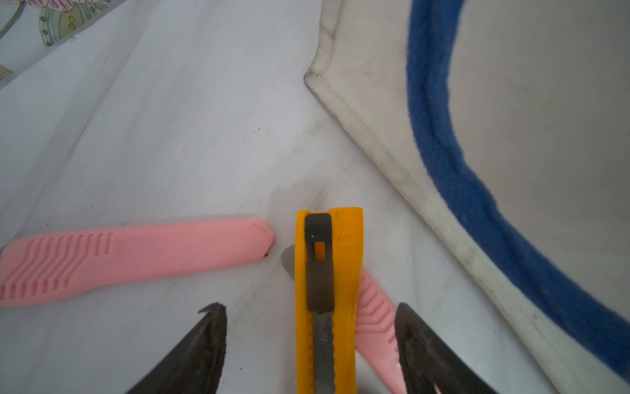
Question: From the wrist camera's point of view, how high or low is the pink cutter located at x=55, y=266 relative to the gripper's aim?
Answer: 4 millimeters up

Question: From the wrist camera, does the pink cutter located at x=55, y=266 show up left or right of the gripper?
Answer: left

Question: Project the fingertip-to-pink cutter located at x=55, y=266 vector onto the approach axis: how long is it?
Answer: about 24 millimeters

